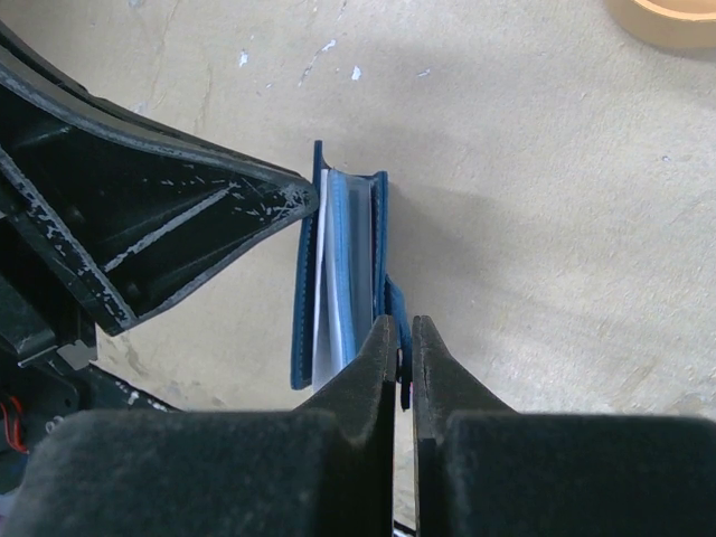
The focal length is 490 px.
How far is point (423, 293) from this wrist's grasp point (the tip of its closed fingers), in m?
0.103

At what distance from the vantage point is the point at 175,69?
0.992 ft

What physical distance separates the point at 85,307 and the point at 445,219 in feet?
0.510

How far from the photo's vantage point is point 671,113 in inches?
7.51

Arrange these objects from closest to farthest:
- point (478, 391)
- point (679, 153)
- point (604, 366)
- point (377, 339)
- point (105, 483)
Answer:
point (105, 483) → point (478, 391) → point (377, 339) → point (679, 153) → point (604, 366)

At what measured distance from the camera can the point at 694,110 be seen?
0.613ft

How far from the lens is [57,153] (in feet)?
0.482

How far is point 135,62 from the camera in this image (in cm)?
31.5

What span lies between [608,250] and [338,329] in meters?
0.126

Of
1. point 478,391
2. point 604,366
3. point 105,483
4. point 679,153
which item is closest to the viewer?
point 105,483

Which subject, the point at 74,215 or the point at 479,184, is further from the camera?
the point at 479,184

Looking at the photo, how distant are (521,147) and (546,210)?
0.104 ft

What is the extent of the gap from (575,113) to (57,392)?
387 mm

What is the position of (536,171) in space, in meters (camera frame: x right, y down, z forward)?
(0.083, -0.045, 0.218)

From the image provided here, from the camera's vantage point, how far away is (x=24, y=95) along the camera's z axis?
13.1cm

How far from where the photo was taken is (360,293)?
189 millimetres

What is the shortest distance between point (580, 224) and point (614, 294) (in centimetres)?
3.6

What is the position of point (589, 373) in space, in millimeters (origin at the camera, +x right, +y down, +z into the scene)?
(109, 49, 217)

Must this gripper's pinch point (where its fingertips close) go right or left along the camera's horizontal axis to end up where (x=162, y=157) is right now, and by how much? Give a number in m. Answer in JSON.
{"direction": "left", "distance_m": 0.076}

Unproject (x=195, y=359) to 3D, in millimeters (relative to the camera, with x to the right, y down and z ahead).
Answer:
(-104, 59, 325)

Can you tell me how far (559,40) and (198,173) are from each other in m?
0.162

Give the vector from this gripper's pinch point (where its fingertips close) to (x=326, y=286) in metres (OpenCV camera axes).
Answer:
(-0.027, -0.011, 0.040)

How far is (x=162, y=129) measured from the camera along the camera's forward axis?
0.173 m

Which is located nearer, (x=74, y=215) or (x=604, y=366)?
(x=74, y=215)

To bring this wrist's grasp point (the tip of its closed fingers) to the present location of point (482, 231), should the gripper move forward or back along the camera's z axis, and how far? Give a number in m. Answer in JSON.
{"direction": "forward", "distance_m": 0.083}

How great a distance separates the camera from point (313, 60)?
261 mm

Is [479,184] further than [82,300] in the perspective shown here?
Yes
